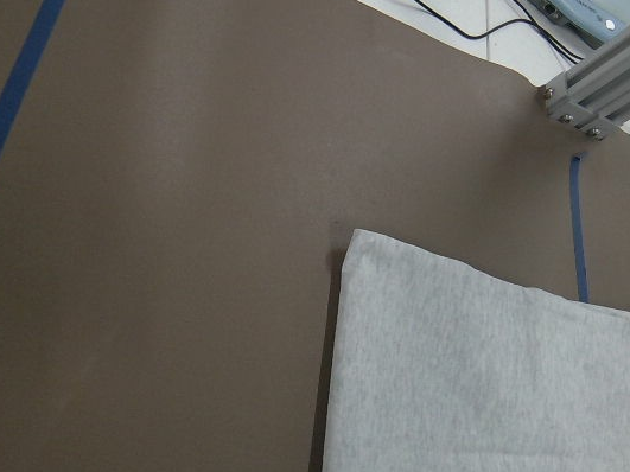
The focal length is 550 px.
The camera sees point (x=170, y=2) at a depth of thirty-four centimetres.
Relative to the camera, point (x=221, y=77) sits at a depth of thirty-four centimetres.
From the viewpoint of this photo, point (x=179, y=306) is twenty-eight centimetres away.
